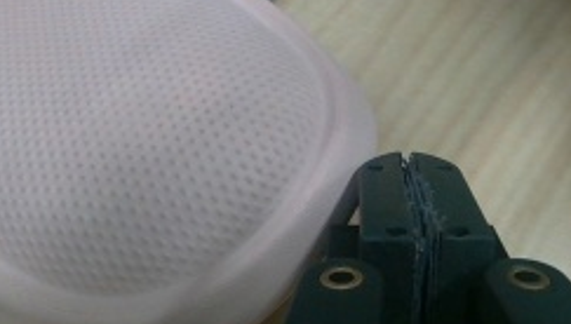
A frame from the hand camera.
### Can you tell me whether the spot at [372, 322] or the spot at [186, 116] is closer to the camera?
spot at [372, 322]

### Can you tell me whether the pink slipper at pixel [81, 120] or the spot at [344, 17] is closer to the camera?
pink slipper at pixel [81, 120]

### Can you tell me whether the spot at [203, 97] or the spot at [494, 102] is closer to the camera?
spot at [203, 97]

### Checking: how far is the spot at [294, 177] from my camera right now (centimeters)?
9.4

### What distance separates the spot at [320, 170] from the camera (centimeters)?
9.5

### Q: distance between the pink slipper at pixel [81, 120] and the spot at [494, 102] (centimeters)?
11.0

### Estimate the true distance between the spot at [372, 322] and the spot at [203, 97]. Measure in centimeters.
5.8

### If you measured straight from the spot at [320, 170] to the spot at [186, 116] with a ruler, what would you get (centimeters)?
2.7

